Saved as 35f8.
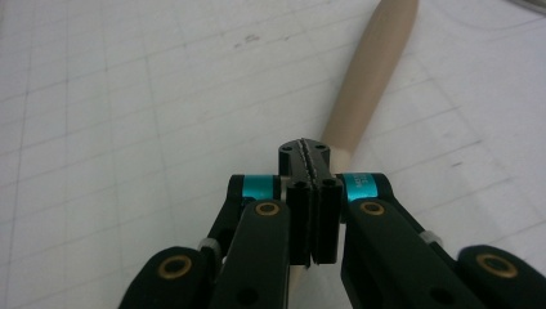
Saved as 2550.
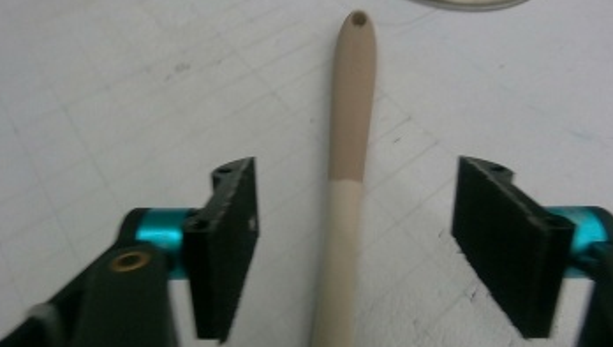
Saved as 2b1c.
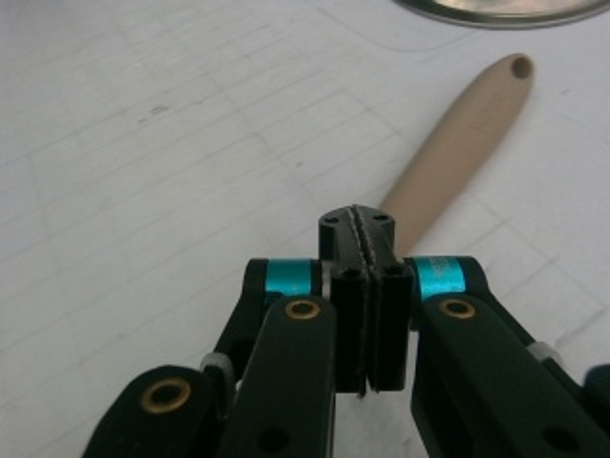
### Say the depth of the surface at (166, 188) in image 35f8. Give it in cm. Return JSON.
{"result_cm": 12.9}

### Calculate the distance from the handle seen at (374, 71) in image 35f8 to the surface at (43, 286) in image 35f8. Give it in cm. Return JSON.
{"result_cm": 17.6}

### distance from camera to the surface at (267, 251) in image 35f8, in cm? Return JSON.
{"result_cm": 5.5}

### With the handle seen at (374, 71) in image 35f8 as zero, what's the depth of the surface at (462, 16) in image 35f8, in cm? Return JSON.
{"result_cm": 2.4}

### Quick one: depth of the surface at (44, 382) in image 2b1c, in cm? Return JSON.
{"result_cm": 13.1}

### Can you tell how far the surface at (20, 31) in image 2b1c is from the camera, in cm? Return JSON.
{"result_cm": 27.3}

